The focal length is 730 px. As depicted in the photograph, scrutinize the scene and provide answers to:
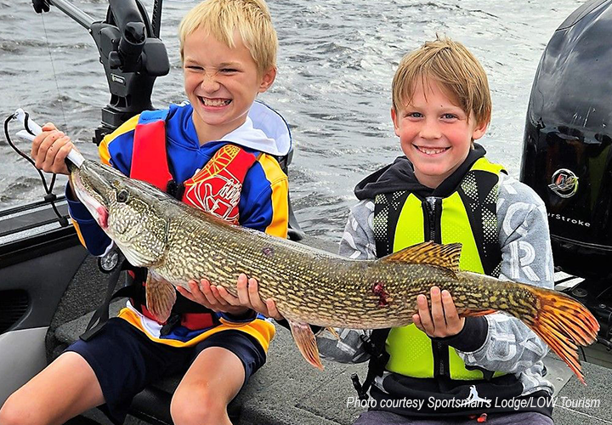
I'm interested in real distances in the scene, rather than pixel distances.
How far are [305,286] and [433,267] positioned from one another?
39 centimetres

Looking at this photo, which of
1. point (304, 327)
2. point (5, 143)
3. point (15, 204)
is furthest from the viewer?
point (5, 143)

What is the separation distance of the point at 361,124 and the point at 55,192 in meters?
4.76

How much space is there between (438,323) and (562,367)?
46.1 inches

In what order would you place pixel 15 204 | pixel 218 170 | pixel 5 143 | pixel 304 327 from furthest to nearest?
pixel 5 143, pixel 15 204, pixel 218 170, pixel 304 327

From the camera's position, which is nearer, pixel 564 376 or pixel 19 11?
pixel 564 376

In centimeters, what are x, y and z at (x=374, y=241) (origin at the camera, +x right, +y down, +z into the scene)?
(22, 10, 237)

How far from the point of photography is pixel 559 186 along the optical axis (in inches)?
122

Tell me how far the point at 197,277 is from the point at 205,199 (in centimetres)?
41

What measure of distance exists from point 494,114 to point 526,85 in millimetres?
1345

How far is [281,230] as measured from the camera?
268 cm

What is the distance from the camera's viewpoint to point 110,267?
311cm

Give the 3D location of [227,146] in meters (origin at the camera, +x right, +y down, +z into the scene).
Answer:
(-0.29, -0.24, 2.69)

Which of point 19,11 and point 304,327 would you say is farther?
point 19,11

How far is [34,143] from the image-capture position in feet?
8.28

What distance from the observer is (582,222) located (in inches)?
120

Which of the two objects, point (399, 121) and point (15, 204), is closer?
point (399, 121)

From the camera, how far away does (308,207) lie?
20.7ft

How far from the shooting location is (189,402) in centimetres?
231

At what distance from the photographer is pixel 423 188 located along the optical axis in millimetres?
2355

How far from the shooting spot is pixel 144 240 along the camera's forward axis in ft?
7.77

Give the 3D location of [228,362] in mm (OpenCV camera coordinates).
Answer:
(-264, 509, 2479)

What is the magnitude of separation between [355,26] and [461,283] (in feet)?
34.0
